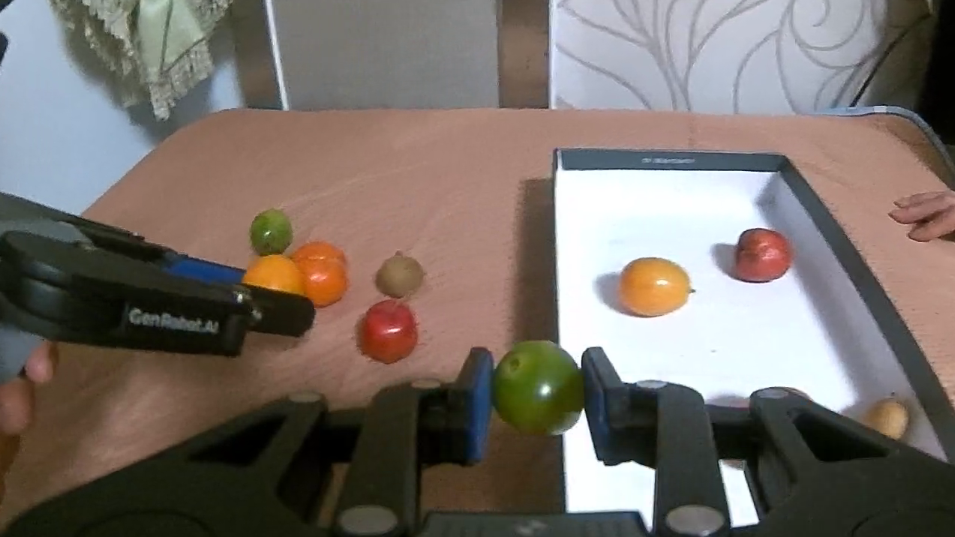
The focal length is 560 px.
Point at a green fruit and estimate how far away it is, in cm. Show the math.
Position in the image: (539, 380)
Edges: (537, 341), (537, 433)
Size in pixels = 433 - 341 = 92 px
Physical size ~ 2.3 cm
Distance = focal length * physical size / size in pixels = 560 * 2.3 / 92 = 14.0 cm
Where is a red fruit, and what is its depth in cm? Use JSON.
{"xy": [764, 252], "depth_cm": 30.7}
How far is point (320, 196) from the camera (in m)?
0.415
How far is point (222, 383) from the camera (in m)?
0.254
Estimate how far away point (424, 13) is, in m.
0.580
